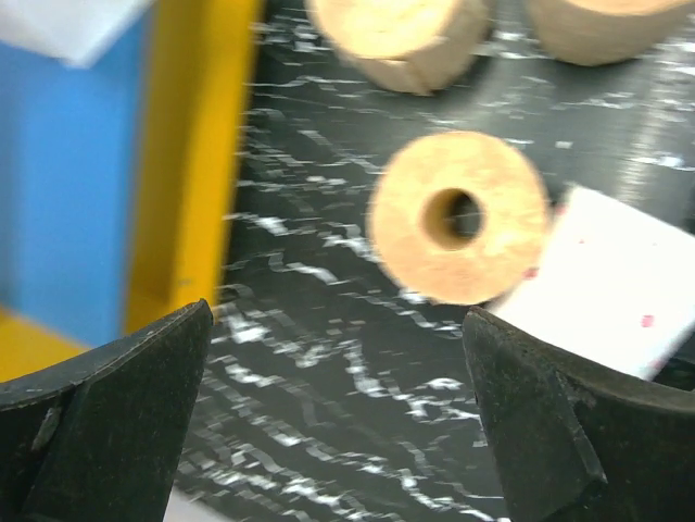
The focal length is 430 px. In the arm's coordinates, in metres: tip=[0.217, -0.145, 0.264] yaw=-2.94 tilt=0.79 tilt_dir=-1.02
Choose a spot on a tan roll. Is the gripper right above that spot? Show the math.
Tan roll: pixel (452, 269)
Spot straight below the gripper: (410, 263)
Gap right in the image ~ 0.028 m
Gap up in the image ~ -0.003 m
Image right, in the arm's axes = (cos(yaw), sin(yaw)) = (cos(-2.94), sin(-2.94)) = (-0.980, -0.200)
Image up, in the arm's axes = (-sin(yaw), cos(yaw)) = (0.200, -0.980)
Move = gap right * image right + gap up * image up = 0.028 * (-0.980, -0.200) + (-0.003) * (0.200, -0.980) = (-0.028, -0.003) m
Target = tip + move = (0.217, -0.145) + (-0.028, -0.003) = (0.189, -0.148) m
Length of the move = sqrt((-0.028)**2 + (-0.003)**2) = 0.028 m
Lined up (within 0.02 m)? 0.028 >= 0.02, so no
